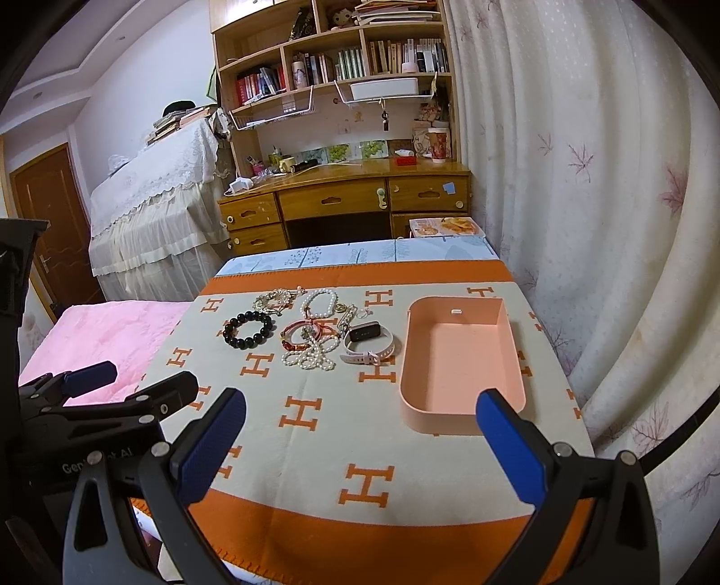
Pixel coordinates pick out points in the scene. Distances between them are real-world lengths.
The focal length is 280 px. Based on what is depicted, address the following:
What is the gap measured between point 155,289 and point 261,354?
5.248 feet

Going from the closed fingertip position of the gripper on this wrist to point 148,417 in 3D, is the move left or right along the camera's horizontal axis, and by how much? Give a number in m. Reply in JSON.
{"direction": "left", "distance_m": 0.086}

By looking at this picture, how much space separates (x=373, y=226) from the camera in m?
1.267

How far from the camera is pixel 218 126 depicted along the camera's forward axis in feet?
3.558

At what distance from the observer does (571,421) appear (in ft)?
0.748

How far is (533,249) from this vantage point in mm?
591

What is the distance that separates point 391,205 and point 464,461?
105.2cm

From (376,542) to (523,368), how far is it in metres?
0.264

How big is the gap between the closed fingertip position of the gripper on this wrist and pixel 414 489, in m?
0.167

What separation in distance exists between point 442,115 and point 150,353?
5.364 ft

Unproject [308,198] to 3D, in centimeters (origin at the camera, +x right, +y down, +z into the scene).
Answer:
(-23.4, -49.8, 113.6)

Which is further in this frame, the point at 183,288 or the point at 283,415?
the point at 183,288

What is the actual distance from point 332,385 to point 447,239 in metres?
0.445

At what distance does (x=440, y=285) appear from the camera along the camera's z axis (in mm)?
464

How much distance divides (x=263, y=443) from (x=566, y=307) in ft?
1.791

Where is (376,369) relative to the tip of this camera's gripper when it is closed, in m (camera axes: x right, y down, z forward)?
(0.019, 0.038, 0.214)

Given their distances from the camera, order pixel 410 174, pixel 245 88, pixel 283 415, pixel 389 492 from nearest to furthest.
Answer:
pixel 389 492 → pixel 283 415 → pixel 410 174 → pixel 245 88

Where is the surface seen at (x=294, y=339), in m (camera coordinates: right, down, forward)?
(-0.101, 0.045, 0.409)

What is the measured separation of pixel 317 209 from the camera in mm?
1159

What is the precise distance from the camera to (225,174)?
4.185 feet

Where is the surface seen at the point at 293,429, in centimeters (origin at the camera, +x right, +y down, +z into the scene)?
(-7.7, 13.6, 28.8)

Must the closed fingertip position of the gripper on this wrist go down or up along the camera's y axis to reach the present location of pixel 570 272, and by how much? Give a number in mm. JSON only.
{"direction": "up", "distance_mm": 103}

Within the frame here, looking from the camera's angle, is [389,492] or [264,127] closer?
[389,492]

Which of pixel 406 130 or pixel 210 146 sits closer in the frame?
pixel 210 146

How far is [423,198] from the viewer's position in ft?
3.470

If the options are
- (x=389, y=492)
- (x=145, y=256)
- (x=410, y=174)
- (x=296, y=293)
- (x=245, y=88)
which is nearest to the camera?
(x=389, y=492)

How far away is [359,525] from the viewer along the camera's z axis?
0.195m
